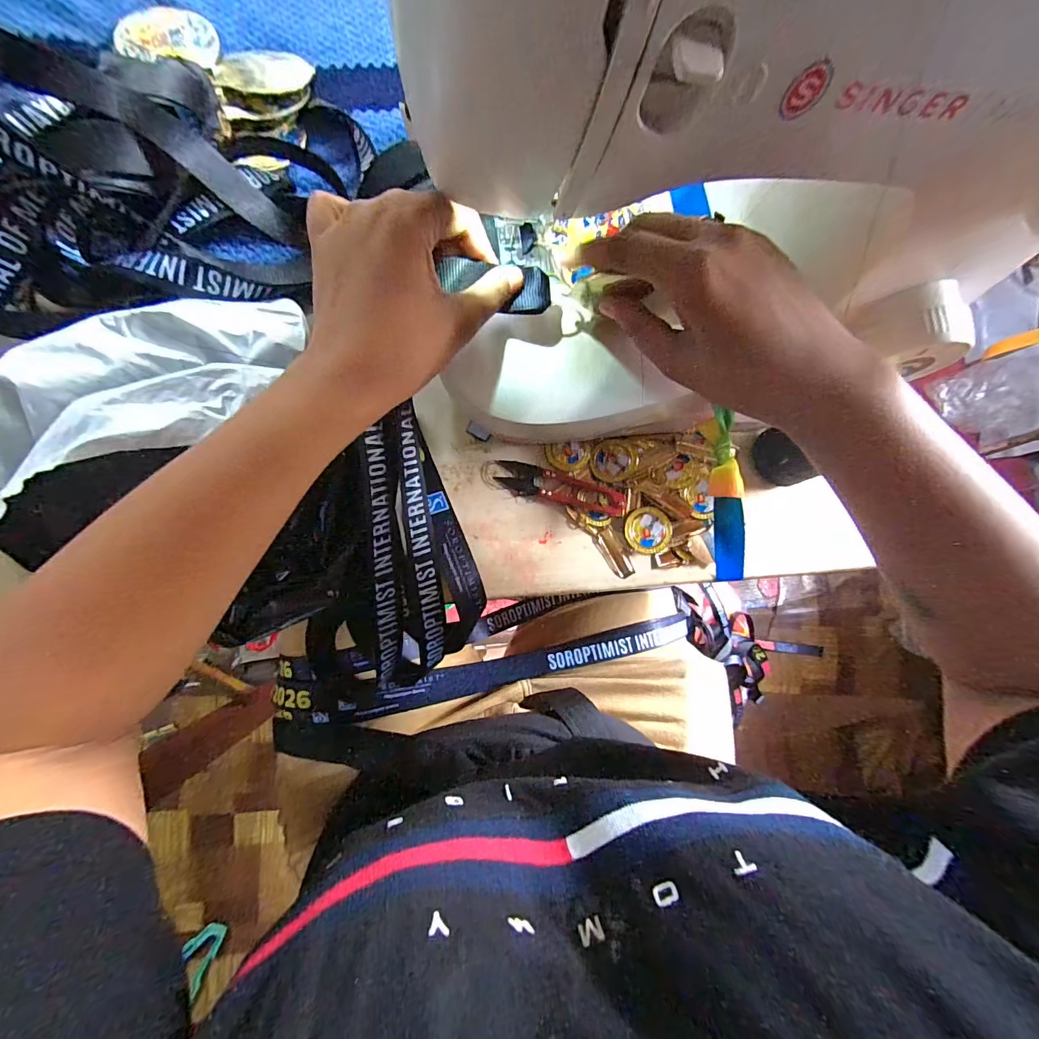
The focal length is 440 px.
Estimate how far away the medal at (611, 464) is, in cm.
36.0
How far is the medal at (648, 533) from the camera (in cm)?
35.7
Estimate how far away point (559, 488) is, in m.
0.345
